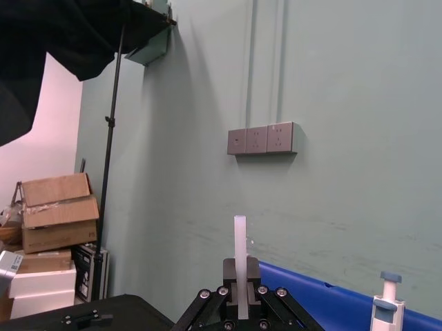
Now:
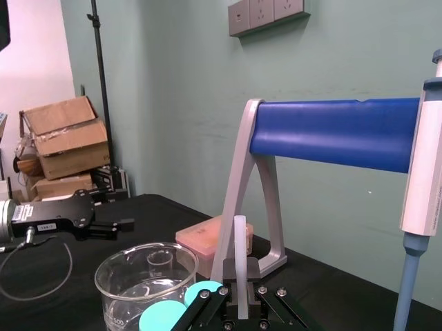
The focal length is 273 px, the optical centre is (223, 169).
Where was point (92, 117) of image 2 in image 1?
[87, 194]
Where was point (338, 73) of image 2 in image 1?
[319, 206]
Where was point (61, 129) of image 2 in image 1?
[53, 202]
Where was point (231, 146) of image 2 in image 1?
[218, 251]
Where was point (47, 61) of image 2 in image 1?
[57, 133]
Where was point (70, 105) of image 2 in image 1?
[69, 180]
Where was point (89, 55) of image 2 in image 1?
[97, 135]
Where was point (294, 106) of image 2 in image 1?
[274, 273]
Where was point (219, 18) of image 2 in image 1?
[219, 136]
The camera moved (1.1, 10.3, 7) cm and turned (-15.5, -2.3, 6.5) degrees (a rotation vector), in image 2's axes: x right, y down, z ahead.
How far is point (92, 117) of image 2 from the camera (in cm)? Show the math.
In image 1: (87, 194)
Lens distortion: small
Without the rotation = (87, 194) rotated by (15.5, 2.3, -6.5) degrees = (99, 135)
Shift in y = 135 - 117 = 18 px
Pixels from centre = 135 - 169 = -34 px
Depth = (focal length * move down - pixels from centre * move ahead) / shift = (273 * 10.3 - (-34) * 7) / 18 = (2811.9 - (-238)) / 18 = 3049.9 / 18 = 169.4 cm
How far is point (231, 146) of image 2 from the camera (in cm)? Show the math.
In image 1: (218, 251)
Lens distortion: small
Without the rotation = (218, 251) rotated by (15.5, 2.3, -6.5) degrees = (234, 174)
Shift in y = 174 - 146 = 28 px
Pixels from centre = 174 - 169 = 5 px
Depth = (focal length * move down - pixels from centre * move ahead) / shift = (273 * 10.3 - 5 * 7) / 28 = (2811.9 - 35) / 28 = 2776.9 / 28 = 99.2 cm
